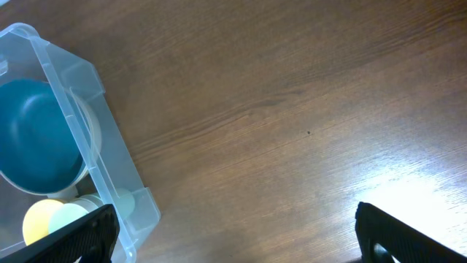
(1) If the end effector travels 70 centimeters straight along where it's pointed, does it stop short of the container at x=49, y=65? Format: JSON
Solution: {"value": false}
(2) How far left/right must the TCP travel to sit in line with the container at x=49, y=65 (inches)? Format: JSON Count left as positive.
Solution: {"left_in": 10.3}
